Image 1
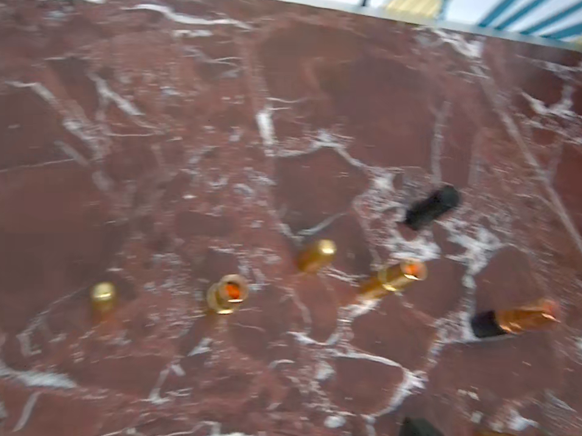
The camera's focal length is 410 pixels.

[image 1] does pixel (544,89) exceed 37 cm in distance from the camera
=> yes
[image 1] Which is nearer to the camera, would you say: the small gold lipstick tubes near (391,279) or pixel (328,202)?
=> small gold lipstick tubes near (391,279)
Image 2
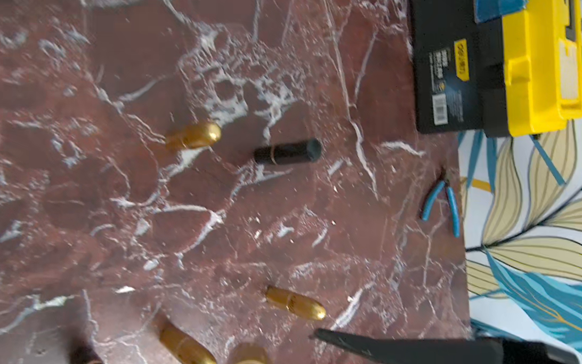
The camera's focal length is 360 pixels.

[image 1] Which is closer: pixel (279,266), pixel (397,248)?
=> pixel (279,266)
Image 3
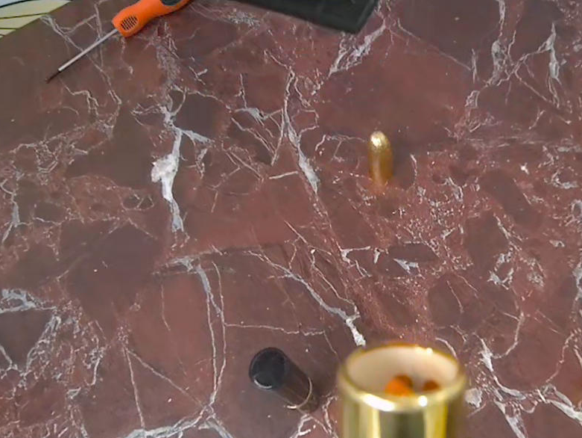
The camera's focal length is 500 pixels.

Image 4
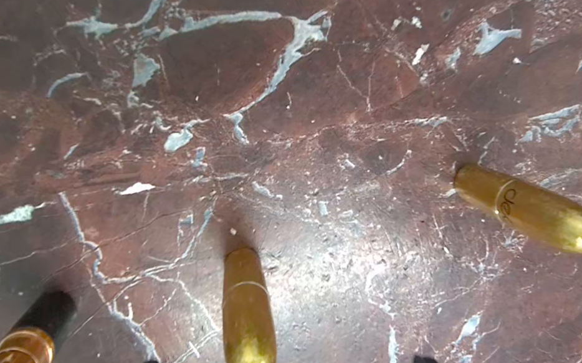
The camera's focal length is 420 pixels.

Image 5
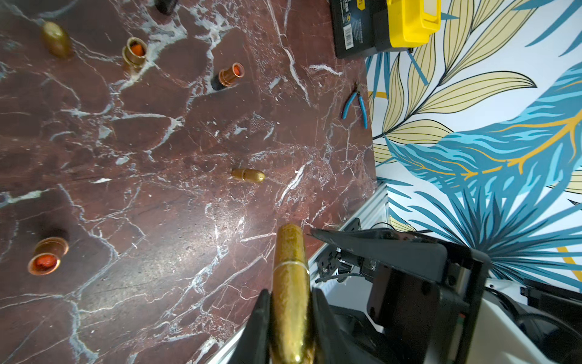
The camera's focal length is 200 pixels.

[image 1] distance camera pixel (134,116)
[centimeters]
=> 33.4
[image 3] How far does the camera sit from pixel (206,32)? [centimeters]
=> 48.8
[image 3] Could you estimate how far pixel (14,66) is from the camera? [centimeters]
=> 52.0
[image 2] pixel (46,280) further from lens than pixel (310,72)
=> no
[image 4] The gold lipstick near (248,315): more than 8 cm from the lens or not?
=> yes
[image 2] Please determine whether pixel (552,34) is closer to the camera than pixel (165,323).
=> no
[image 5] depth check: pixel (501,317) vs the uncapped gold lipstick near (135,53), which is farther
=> uncapped gold lipstick near (135,53)
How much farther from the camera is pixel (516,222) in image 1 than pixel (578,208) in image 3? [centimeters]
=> 13.6
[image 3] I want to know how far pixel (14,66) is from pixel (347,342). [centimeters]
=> 39.3
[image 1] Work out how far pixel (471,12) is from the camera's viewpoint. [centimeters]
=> 58.9
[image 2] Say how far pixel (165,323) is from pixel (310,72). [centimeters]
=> 30.6
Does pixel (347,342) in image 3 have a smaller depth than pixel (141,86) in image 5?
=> no
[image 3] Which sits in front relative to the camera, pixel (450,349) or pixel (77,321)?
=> pixel (450,349)
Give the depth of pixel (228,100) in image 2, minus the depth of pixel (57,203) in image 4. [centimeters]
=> 17.3
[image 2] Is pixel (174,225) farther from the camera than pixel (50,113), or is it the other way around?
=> pixel (174,225)
